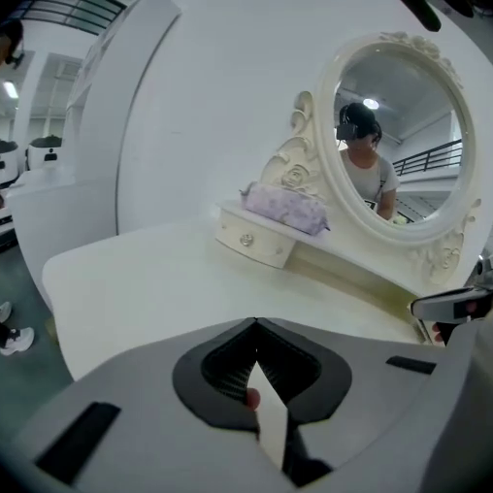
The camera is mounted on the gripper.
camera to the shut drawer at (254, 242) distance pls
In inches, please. 11 in
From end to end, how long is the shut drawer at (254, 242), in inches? 6 in
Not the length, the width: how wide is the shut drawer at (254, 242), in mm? 70 mm
